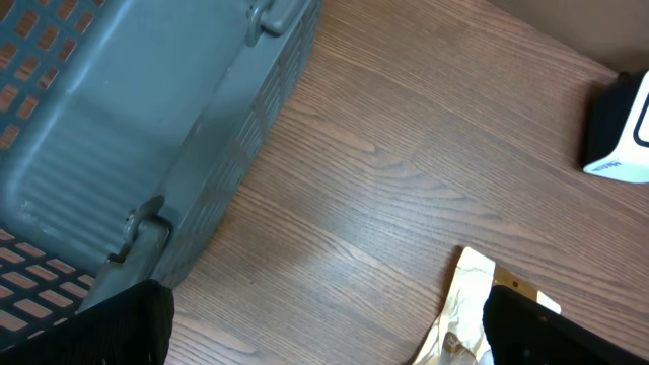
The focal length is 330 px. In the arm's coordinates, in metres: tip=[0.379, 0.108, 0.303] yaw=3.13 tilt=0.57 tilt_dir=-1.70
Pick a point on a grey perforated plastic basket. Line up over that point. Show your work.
Grey perforated plastic basket: at (147, 82)
Where the gripper would land: (304, 238)
Gap right in the image ≈ -0.196 m
Gap up in the image ≈ 0.186 m
Image right, in the arm's axes = (cos(yaw), sin(yaw)) = (cos(3.13), sin(3.13)) = (-1.000, 0.012)
Image up, in the arm's axes = (-sin(yaw), cos(yaw)) = (-0.012, -1.000)
Move = gap right * image right + gap up * image up = -0.196 * (-1.000, 0.012) + 0.186 * (-0.012, -1.000) = (0.194, -0.188) m
Goal = tip + move = (0.379, 0.108) + (0.194, -0.188) = (0.573, -0.080) m
Length of the move = sqrt(0.194^2 + (-0.188)^2) = 0.270 m
Already lined up (within 0.02 m)? 0.270 >= 0.02, so no
